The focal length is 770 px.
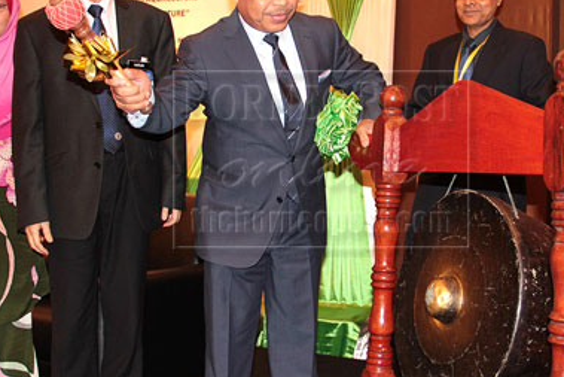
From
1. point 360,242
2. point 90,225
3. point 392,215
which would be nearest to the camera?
point 392,215

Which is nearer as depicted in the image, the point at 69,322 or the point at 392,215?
the point at 392,215

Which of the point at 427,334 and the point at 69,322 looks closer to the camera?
the point at 427,334

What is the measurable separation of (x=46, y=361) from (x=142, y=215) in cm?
108

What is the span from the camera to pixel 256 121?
2.21 metres

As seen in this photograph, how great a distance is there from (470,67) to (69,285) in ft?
5.52

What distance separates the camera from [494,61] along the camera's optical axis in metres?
2.90

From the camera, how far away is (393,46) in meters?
4.66

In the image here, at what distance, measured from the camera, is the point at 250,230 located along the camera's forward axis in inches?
87.2

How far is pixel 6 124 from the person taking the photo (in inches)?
113

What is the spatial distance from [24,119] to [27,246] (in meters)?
0.60

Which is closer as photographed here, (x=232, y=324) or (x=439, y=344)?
(x=439, y=344)

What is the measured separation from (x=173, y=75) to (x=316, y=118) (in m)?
0.43

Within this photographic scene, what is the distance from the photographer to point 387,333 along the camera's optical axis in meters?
2.08

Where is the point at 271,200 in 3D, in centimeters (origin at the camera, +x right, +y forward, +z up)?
(-3, 221, -3)

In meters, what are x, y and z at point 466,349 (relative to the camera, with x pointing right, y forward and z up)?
(0.43, 1.80, -0.38)

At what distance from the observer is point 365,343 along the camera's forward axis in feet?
14.6

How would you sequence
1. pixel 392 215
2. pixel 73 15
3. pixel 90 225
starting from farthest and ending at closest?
1. pixel 90 225
2. pixel 392 215
3. pixel 73 15

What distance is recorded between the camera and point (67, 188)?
2520mm

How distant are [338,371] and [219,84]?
233 cm

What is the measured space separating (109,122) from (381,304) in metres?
1.08

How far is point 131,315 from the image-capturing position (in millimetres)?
2609

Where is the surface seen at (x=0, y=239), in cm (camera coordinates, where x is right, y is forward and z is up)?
(-103, 289, -18)
